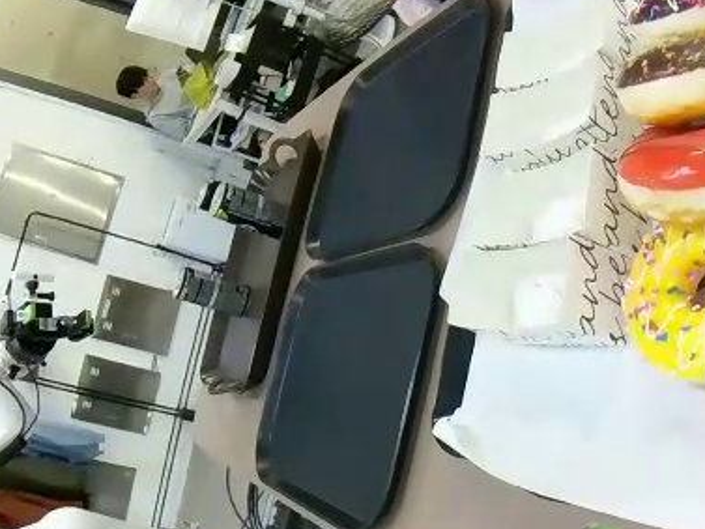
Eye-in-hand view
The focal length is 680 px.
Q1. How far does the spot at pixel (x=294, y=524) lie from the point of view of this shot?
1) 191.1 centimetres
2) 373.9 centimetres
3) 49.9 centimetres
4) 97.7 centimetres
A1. 4)

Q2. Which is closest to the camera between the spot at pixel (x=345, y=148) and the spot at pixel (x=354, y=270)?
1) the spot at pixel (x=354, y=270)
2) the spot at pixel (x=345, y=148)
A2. 1)

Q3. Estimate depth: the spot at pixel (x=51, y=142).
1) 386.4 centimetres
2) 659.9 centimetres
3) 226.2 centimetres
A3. 1)

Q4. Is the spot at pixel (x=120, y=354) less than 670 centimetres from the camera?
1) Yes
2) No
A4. 1)

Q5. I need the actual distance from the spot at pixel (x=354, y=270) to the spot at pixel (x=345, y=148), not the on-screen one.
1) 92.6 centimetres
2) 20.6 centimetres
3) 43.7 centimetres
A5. 2)

